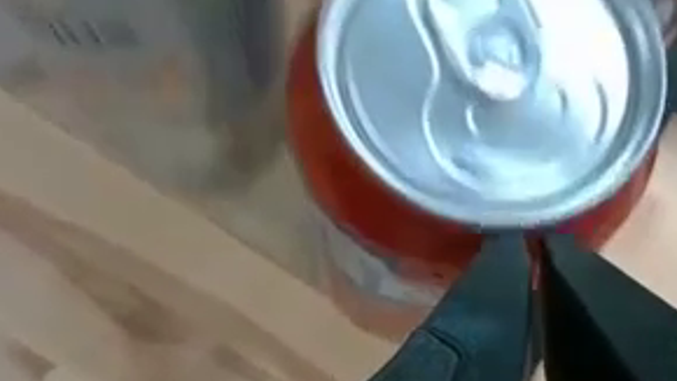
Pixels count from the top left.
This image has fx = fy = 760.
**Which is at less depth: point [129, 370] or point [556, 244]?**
Point [556, 244]

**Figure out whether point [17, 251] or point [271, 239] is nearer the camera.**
Point [271, 239]

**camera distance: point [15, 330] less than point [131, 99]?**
Nope

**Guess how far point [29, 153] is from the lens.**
Approximately 39.2 centimetres

